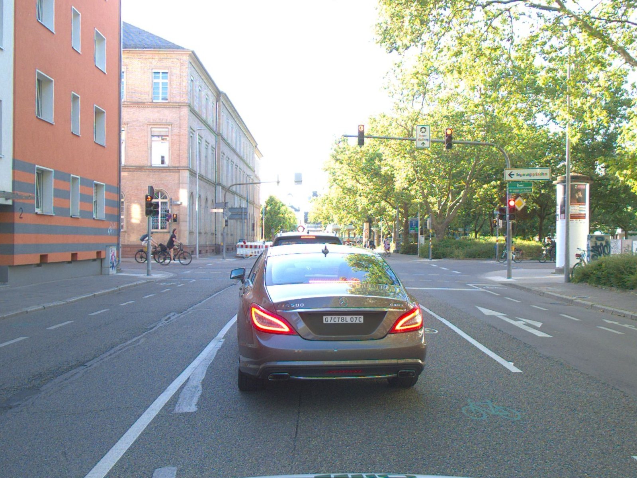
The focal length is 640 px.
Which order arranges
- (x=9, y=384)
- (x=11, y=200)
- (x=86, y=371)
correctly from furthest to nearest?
(x=11, y=200)
(x=86, y=371)
(x=9, y=384)

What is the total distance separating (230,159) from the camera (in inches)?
2500

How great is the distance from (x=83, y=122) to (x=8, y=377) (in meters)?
17.3

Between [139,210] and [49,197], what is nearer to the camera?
[49,197]

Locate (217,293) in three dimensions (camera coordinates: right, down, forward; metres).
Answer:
(-2.84, 1.48, 18.23)

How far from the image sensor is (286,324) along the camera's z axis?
5663mm

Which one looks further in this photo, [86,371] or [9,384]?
[86,371]

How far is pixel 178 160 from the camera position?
4434 centimetres

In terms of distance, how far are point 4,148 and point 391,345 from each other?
15.2 metres

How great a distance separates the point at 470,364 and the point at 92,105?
20.2 m

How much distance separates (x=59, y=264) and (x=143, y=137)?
2423 centimetres

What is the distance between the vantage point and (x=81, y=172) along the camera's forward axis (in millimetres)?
22914

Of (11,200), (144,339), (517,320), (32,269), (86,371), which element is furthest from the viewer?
(32,269)

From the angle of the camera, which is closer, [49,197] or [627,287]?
[627,287]

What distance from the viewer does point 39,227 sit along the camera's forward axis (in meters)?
19.5

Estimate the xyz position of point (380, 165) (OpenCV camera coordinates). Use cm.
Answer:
(644, -736, 6698)

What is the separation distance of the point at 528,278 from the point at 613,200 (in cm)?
2956

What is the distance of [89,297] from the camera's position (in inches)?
679

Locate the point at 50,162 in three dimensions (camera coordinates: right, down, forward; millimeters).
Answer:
(-8385, -2276, 20306)

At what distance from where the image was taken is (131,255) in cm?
4422

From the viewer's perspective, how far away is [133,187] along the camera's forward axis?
44.3 meters

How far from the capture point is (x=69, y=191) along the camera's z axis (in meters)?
21.9

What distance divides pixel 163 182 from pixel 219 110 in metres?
14.5
